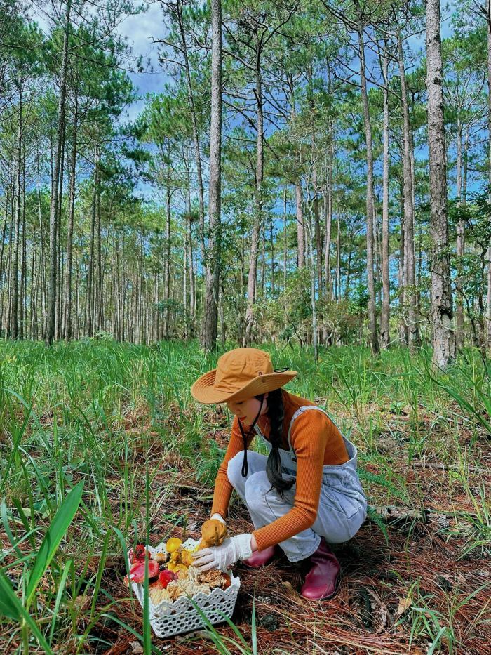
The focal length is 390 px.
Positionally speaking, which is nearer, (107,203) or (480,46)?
(480,46)

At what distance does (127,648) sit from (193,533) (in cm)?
57

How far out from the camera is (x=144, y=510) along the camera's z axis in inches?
68.9

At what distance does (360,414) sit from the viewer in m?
2.82

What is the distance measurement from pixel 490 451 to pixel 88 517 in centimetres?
218

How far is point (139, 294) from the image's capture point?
1257 inches

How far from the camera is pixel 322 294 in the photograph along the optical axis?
446 inches

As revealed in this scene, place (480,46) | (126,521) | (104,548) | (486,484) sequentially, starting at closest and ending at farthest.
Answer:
1. (104,548)
2. (126,521)
3. (486,484)
4. (480,46)

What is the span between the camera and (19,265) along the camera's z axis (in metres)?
28.2

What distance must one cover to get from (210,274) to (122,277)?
25.9 metres

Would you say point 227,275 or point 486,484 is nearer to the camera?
point 486,484

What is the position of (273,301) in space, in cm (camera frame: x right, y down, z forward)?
(66, -62, 925)

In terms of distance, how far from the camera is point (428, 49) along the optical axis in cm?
361

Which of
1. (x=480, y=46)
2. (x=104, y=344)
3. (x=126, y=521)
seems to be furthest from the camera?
(x=480, y=46)

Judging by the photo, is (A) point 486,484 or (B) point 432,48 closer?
(A) point 486,484

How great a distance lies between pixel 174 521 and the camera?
174 centimetres

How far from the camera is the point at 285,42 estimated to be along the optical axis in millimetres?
11516

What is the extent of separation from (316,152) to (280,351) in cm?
671

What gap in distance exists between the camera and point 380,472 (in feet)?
7.10

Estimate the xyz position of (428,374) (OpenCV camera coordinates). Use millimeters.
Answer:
(1015, 261, 2150)

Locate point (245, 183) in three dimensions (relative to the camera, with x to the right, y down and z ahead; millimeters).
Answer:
(13, -5483, 14766)

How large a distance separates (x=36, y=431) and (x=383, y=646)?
1856 mm

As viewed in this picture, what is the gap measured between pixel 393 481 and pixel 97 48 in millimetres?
11320
